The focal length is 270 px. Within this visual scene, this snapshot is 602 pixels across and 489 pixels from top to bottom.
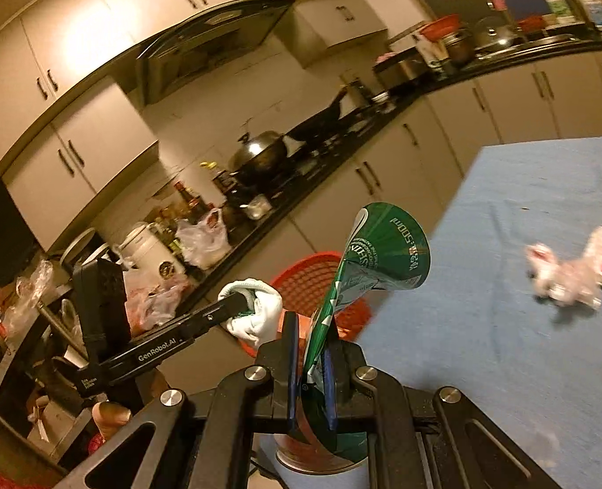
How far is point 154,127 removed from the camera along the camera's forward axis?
3.714 ft

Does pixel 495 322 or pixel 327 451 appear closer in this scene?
pixel 327 451

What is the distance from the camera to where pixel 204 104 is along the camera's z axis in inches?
49.00

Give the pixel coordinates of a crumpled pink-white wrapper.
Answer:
[562,279]

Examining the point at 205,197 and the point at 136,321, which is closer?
the point at 136,321

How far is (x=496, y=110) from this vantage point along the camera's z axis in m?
1.017

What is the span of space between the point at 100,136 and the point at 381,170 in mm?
1195

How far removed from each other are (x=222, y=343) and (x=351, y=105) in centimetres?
166.9

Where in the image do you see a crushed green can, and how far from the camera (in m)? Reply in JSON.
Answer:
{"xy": [381, 253], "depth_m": 0.121}

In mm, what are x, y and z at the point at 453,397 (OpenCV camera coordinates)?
(44, 44, 61)

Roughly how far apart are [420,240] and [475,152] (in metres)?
1.625

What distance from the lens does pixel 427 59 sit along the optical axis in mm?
1256

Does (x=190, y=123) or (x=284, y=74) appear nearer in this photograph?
(x=190, y=123)

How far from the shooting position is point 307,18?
1.178 m

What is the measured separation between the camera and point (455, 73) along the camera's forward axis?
3.531ft

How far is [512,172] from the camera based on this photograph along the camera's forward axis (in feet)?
1.198

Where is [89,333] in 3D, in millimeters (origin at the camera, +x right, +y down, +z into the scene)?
(-169, 70, 159)

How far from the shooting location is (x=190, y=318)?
0.657ft

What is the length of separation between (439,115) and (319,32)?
0.862 m
